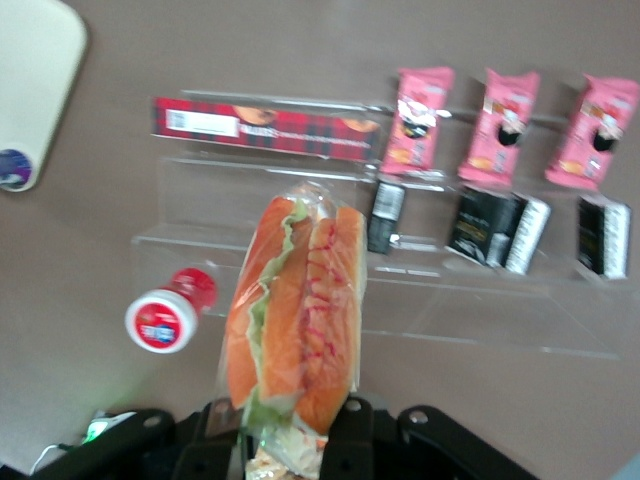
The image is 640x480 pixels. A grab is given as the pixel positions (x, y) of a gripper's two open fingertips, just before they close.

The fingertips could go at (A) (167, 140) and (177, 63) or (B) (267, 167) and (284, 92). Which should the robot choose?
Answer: B

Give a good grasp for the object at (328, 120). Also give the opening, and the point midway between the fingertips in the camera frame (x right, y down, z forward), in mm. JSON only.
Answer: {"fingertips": [[266, 158], [270, 100]], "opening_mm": 62, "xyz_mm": [-62, -123, 428]}

